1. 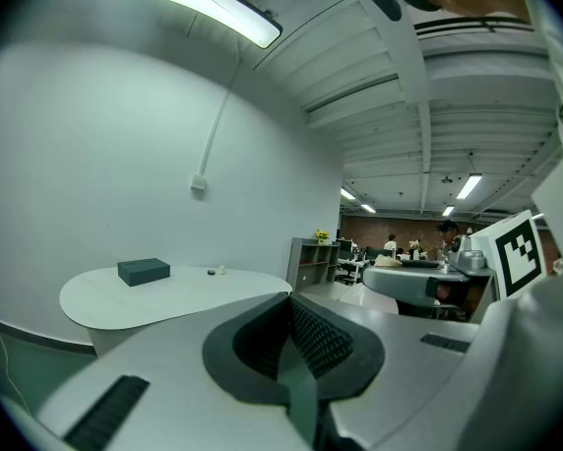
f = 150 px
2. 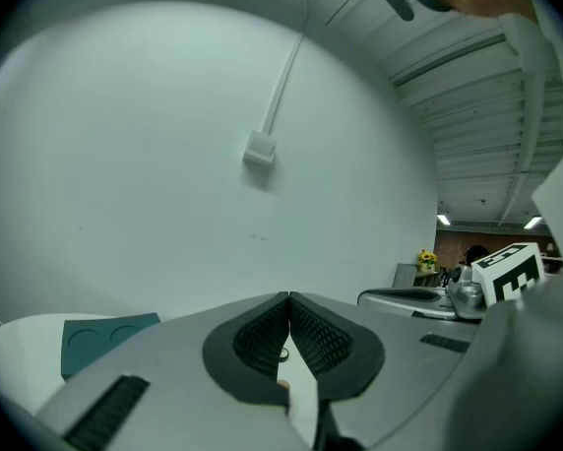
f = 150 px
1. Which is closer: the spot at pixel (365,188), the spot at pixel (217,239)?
the spot at pixel (217,239)
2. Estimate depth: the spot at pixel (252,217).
approx. 46.3 cm
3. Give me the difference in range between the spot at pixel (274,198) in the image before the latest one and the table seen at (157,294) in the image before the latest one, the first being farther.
approx. 89.8 cm
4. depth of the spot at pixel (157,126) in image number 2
approx. 32.8 cm
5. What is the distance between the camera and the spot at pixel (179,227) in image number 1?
approx. 91.2 cm
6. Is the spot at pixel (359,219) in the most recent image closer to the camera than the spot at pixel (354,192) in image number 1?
yes
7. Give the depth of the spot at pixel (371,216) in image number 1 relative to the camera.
approx. 453.6 cm
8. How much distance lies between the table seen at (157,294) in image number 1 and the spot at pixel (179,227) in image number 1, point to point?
approx. 50.2 cm
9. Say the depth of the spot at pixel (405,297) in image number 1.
approx. 10.9 cm
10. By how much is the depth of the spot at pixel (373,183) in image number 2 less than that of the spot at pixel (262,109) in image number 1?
53.4 cm
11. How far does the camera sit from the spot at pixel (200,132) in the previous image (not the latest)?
approx. 91.3 cm
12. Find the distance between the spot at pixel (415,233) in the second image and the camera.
approx. 96.3 cm
